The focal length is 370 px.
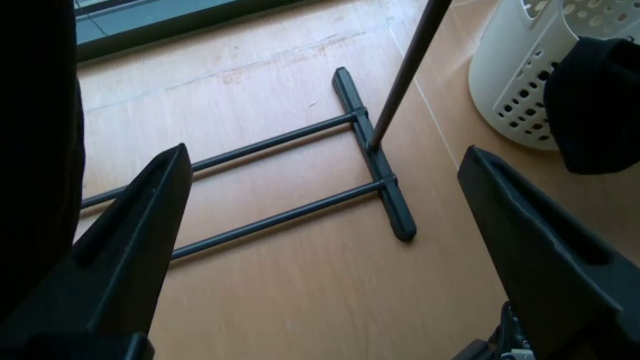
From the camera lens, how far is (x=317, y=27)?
874 mm

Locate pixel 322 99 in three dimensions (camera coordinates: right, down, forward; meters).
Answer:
(0.005, -0.174, 0.794)

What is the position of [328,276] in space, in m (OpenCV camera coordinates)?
(0.015, 0.180, 0.690)

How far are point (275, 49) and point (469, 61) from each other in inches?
17.27

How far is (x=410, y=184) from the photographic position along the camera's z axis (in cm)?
75.0

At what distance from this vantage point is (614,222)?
741mm

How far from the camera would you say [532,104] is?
0.639 meters

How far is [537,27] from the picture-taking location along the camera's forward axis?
1.792 ft

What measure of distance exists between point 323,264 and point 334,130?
269 millimetres

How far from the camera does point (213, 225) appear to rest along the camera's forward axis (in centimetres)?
71.5

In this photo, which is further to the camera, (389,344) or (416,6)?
(416,6)

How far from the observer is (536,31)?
55.2cm

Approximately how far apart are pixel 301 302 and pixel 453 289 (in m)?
0.277

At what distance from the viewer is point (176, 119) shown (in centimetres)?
78.5

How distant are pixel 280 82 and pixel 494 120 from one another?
452mm

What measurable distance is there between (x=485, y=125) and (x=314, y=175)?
37.3 centimetres

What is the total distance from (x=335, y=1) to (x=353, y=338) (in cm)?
75.5

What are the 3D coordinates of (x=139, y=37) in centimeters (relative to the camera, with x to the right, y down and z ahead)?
(-40.9, -32.4, 80.9)

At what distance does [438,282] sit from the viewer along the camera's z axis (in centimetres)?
69.0
